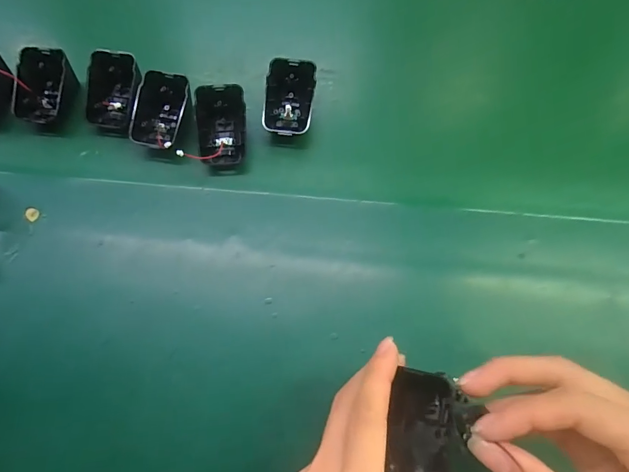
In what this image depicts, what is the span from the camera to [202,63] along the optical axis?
112.9 cm

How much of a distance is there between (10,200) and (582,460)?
0.454 m

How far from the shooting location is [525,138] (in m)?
0.694

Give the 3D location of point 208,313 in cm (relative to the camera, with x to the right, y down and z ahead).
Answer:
(-8.6, 6.2, 30.1)

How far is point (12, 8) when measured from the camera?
1.076 meters

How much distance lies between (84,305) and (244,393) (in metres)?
0.147

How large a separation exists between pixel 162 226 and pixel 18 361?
14.8 centimetres

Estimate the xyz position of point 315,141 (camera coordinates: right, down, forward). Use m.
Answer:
(0.001, -0.226, 0.917)

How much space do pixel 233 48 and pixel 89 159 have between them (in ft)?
2.881

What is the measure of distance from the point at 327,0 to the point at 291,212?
77.3 cm

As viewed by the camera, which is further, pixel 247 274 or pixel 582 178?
pixel 582 178

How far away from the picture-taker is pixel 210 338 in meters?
0.298

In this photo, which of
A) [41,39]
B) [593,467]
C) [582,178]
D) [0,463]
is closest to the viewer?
[593,467]

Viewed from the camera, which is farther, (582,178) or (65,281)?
(582,178)

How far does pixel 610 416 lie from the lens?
17.6 centimetres

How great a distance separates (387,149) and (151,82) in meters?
0.626

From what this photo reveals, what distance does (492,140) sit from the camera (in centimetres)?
74.2

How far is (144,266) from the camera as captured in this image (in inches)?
12.21

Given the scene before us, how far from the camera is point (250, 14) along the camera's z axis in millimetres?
1019

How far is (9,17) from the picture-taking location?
3.585ft

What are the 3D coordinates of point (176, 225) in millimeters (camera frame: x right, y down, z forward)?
(-119, -9, 322)

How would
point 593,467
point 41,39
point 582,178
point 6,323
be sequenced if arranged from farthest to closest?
point 41,39
point 582,178
point 6,323
point 593,467

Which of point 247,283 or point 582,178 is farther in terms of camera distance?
point 582,178
